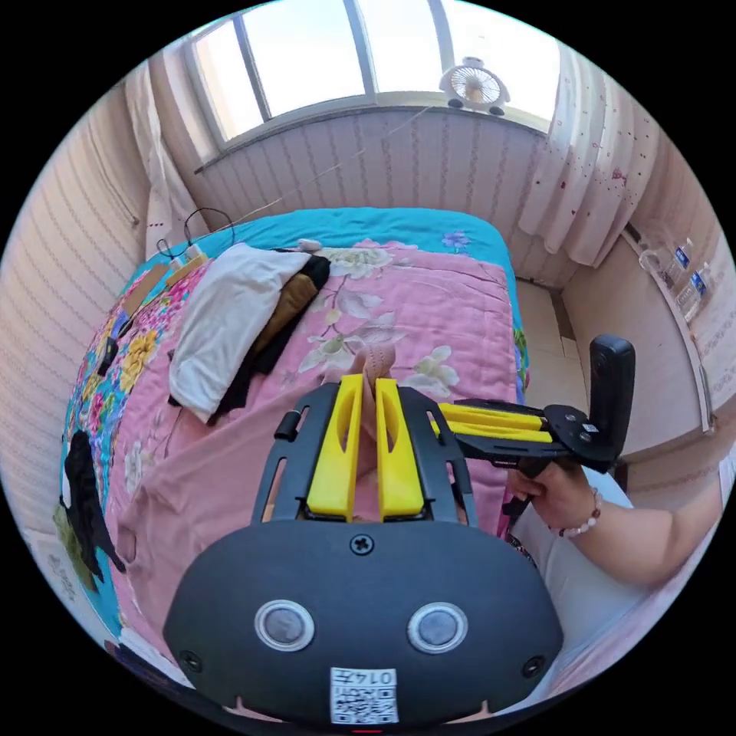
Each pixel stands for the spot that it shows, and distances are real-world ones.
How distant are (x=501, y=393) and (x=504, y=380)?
0.026 meters

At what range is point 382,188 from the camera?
0.941 m

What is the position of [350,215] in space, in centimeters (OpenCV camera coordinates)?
(-6.4, -51.0, 57.4)

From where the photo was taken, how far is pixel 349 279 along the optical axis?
45.1 centimetres

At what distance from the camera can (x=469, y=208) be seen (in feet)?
3.039

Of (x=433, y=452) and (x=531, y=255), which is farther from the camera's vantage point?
(x=531, y=255)

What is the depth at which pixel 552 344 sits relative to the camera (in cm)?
104.4

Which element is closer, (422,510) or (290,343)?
(422,510)

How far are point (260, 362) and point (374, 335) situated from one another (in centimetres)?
22.1

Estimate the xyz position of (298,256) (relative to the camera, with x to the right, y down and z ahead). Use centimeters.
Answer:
(-15.7, -25.7, 41.1)

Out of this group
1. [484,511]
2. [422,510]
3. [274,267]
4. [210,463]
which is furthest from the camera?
[274,267]

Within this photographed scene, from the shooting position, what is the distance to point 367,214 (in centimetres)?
56.2

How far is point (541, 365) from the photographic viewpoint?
1.003 m

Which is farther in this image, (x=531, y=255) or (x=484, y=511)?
(x=531, y=255)

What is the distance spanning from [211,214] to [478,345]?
2105 millimetres

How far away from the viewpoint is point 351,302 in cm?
42.2

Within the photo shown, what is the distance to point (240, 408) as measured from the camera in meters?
0.359

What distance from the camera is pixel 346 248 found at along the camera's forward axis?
501mm

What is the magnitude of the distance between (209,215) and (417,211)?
178.3 cm

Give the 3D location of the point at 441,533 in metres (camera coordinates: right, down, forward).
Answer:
(0.019, 0.043, 0.047)

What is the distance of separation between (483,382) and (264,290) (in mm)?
418

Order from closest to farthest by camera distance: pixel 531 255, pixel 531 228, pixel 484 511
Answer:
pixel 484 511, pixel 531 228, pixel 531 255

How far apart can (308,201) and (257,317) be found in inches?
49.40
